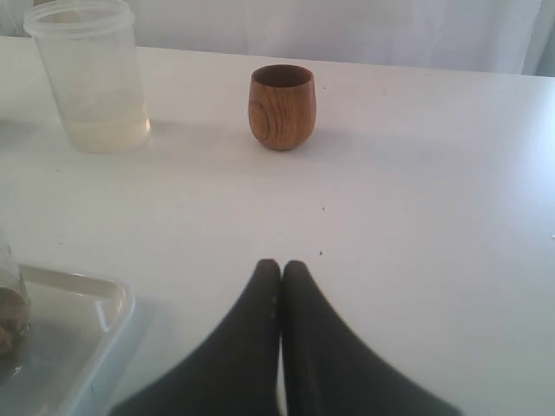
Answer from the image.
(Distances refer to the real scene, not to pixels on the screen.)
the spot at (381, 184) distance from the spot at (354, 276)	13.7 cm
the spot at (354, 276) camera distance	34.7 cm
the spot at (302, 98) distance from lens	46.6 cm
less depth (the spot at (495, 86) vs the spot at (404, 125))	the spot at (404, 125)
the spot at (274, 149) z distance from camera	50.5 cm
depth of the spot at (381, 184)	45.1 cm
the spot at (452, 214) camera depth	41.0 cm
